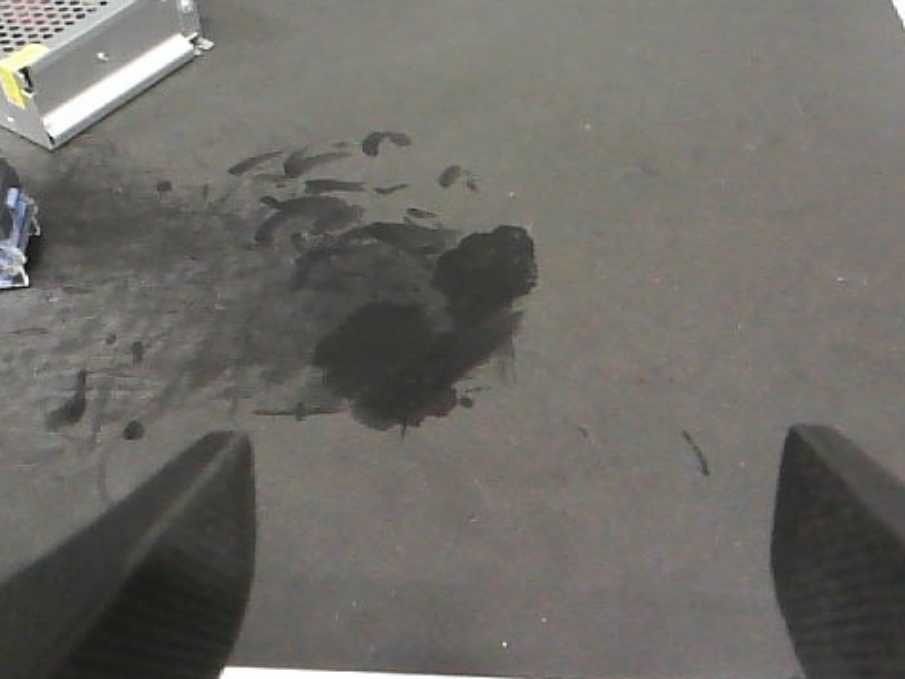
- So the gripper's too far from the yellow sticker — which way should it move in the image, up or down?
- up
- To line up with the metal box seen at (65, 18), should the gripper slide right or left?
- left
- To keep away from the yellow sticker, should the gripper head left or head right?
- right
- Gripper should avoid the metal box seen at (65, 18). Up or down in the image?
- down
